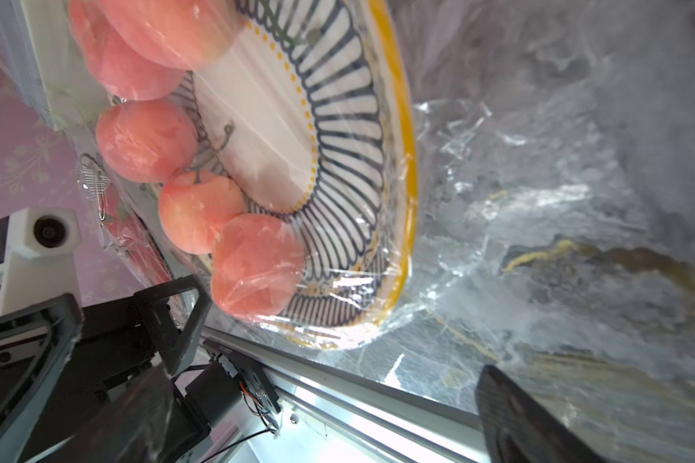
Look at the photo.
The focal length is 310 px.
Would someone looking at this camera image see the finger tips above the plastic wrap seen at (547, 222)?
no

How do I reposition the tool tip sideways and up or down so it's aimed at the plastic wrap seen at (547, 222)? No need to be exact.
right 7 cm, up 4 cm

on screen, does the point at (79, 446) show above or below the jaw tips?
below

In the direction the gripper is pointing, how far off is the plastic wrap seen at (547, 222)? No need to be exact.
2 cm

